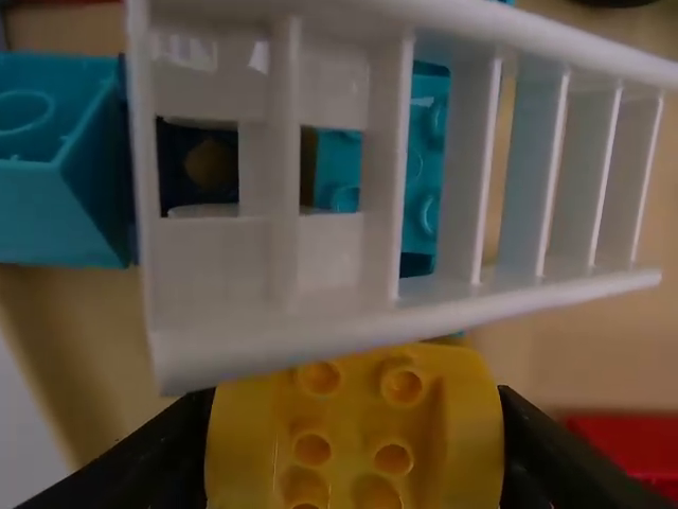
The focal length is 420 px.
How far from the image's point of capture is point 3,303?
0.092m

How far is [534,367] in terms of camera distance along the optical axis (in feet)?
0.352

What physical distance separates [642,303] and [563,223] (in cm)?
3.8

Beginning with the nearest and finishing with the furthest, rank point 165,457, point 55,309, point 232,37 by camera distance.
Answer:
point 232,37 < point 165,457 < point 55,309

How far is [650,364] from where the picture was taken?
107 millimetres

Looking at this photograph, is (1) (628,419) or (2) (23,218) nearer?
(2) (23,218)

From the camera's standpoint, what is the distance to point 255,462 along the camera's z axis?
69 mm

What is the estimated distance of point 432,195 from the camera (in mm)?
76

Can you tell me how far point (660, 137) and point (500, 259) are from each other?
0.052 m

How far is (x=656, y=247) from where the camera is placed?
0.329 ft

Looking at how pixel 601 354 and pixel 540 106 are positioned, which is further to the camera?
pixel 601 354

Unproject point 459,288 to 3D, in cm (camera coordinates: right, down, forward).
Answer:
(1.8, 0.5, 6.8)

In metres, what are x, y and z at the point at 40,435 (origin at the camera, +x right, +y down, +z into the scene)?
(-0.088, 0.051, 0.117)

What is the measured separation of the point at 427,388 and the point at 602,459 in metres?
0.028

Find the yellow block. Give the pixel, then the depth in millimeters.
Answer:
(356, 409), 76 millimeters

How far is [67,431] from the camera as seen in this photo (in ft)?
0.330

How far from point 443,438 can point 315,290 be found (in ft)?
0.122

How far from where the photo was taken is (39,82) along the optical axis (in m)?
0.080
